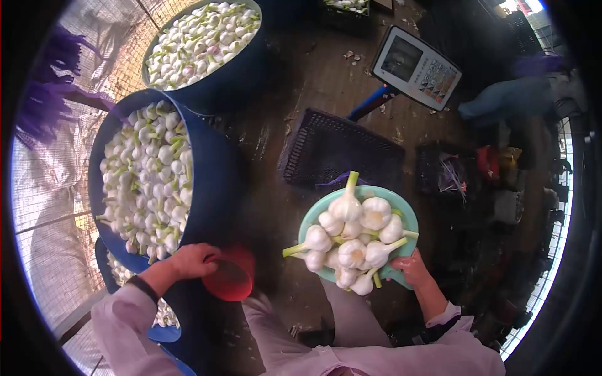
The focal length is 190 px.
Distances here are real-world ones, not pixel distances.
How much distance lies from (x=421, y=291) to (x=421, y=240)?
900 millimetres

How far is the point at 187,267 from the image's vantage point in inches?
11.18

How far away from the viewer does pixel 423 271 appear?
298 millimetres

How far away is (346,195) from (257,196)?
694 millimetres

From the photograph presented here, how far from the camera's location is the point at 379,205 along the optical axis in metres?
0.282

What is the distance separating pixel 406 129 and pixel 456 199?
21.31 inches

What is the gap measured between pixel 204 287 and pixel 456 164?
1.542 metres

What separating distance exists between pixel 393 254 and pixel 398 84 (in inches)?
15.76

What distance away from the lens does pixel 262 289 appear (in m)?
0.850

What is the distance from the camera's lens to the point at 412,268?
1.020 ft

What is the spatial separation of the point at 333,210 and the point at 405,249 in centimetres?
19.0

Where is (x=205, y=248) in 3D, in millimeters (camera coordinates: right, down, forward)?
(-214, 146, 358)

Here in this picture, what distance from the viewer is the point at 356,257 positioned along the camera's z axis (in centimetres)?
30.4

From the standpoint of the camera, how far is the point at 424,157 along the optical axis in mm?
971

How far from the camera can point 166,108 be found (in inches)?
18.61

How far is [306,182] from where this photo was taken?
83.2cm

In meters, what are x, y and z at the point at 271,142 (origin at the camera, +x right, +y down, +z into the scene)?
(-0.161, -0.190, 0.924)

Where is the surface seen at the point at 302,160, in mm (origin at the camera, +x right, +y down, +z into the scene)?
(-10, -91, 844)
